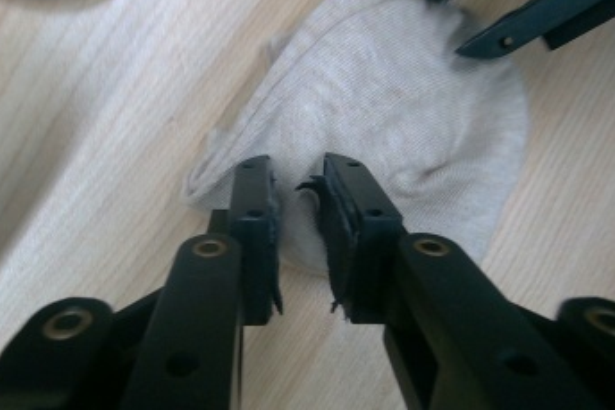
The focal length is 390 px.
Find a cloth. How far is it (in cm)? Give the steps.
Location: (369, 93)
Edges: (268, 71), (499, 214)
Span in pixels = √((499 - 268)² + (214 - 71)²) = 272 px
Physical span ≈ 7.0 cm
Distance = focal length · physical span / span in pixels = 390 · 7.0 / 272 = 10.0 cm
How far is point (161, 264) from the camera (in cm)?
11.7
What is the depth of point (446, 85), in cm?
10.5
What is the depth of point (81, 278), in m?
0.114
